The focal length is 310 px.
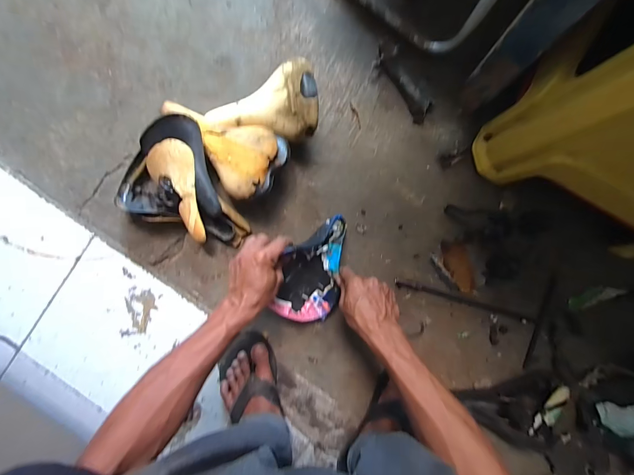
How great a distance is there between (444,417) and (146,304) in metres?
0.569

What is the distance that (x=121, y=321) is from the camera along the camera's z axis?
631 mm

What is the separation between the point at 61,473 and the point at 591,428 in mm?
812

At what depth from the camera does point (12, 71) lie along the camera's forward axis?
0.641 m

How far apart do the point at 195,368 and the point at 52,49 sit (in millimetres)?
716

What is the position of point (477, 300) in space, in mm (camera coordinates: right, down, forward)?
(311, 122, 598)

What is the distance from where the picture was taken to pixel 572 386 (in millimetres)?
589

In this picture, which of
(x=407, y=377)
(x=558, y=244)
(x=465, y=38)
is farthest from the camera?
(x=558, y=244)

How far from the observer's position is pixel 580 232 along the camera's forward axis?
555mm

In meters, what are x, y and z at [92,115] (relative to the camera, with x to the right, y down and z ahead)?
(-0.462, -0.251, 0.635)

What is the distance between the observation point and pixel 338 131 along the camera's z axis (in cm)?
60.5

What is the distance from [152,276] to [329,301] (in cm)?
36.2

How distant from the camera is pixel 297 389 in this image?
62.9 centimetres

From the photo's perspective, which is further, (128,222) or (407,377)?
(128,222)

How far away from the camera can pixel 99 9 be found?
62.2 cm

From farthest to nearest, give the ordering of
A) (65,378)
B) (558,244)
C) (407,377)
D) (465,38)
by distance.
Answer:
(65,378) > (558,244) > (465,38) > (407,377)

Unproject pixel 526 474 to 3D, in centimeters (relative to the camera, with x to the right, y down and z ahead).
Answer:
(41.0, 46.4, 60.3)

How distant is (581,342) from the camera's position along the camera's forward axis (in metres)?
0.585

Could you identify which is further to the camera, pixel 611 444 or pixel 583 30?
pixel 611 444

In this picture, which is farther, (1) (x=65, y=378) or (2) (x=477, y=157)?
(1) (x=65, y=378)

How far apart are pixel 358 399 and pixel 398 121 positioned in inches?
22.06

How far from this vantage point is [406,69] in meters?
0.574

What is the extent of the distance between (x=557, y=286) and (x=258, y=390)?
604 millimetres
